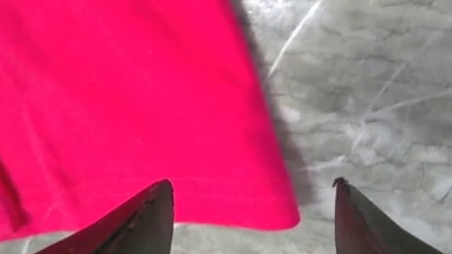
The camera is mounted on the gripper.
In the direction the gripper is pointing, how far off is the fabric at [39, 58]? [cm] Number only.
6.6

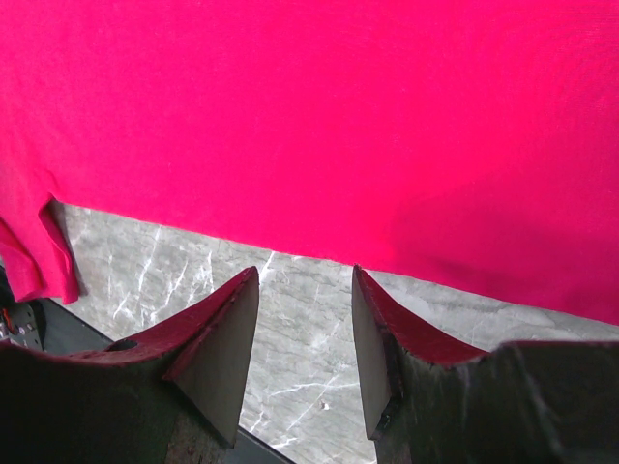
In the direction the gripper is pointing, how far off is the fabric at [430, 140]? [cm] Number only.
4.5

